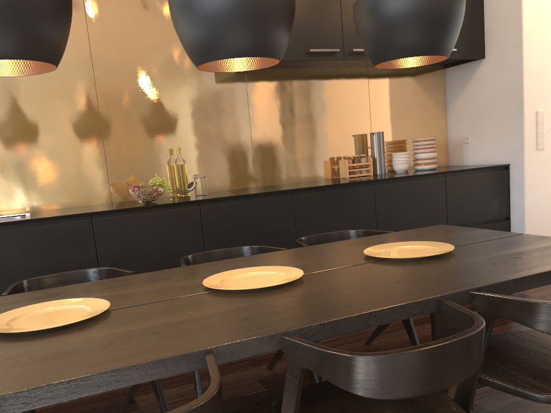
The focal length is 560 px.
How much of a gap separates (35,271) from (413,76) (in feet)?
11.1

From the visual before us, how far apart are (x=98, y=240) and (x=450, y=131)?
324 centimetres

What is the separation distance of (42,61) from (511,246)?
1.75 metres

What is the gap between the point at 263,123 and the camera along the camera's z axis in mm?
4286

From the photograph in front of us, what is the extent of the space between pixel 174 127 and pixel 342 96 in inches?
55.2

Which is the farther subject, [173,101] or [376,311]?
[173,101]

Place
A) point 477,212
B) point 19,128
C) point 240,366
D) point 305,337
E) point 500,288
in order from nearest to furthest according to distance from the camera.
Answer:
point 305,337 → point 500,288 → point 240,366 → point 19,128 → point 477,212

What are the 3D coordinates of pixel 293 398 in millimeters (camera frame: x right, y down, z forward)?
(45, 473, 1336)

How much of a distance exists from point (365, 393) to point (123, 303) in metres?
0.93

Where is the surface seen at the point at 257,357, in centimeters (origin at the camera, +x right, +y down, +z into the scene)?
(-10, 85, 308)

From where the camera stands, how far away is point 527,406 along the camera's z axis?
2.22 metres

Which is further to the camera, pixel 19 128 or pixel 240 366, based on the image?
pixel 19 128

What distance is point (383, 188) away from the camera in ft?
12.8

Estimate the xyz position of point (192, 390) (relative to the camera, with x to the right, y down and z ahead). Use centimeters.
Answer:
(-41, 91, 270)

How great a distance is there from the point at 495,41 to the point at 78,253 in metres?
3.45

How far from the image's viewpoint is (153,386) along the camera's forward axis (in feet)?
7.80

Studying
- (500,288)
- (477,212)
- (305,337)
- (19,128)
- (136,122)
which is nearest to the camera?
(305,337)

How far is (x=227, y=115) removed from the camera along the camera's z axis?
417 cm

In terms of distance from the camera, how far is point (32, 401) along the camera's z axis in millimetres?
1130

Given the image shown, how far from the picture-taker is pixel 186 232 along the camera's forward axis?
3358mm

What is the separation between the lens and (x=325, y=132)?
450cm

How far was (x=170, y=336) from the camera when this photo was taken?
1.39m
